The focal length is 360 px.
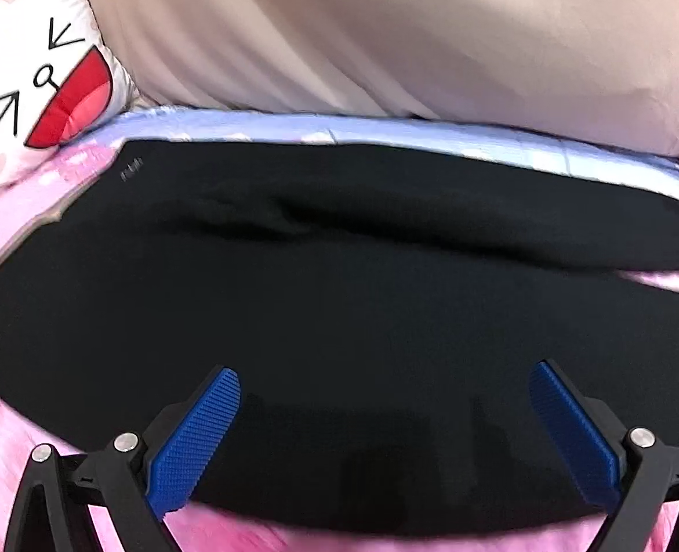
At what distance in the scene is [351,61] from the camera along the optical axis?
39.1 centimetres

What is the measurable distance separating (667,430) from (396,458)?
14.3cm

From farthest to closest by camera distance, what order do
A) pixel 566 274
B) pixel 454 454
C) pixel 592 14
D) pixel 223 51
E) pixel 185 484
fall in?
pixel 223 51 > pixel 592 14 > pixel 566 274 > pixel 454 454 > pixel 185 484

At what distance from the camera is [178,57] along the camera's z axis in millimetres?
419

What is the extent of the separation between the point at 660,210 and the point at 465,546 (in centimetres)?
37.1

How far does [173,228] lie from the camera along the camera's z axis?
224 millimetres

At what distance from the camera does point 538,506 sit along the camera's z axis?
3.90 inches

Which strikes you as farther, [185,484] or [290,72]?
[290,72]

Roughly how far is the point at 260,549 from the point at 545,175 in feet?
1.167

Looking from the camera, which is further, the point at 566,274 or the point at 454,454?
the point at 566,274

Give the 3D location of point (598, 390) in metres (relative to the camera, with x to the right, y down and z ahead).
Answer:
(0.125, 0.059, 0.135)

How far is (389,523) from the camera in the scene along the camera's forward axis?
10.3cm

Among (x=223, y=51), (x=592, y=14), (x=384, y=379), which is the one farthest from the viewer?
(x=223, y=51)

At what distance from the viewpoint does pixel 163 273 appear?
199 mm

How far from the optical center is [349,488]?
11.4cm

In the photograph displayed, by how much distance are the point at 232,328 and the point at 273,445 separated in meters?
0.064

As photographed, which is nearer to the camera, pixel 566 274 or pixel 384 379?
pixel 384 379

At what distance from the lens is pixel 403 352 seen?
0.160m

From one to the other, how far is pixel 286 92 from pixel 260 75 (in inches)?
1.84

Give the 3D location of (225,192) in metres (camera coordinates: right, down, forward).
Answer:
(-0.077, -0.054, 0.226)

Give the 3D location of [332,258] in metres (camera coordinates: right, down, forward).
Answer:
(-0.004, -0.010, 0.206)

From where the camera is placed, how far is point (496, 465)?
11.6 centimetres

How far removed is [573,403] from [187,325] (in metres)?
0.170
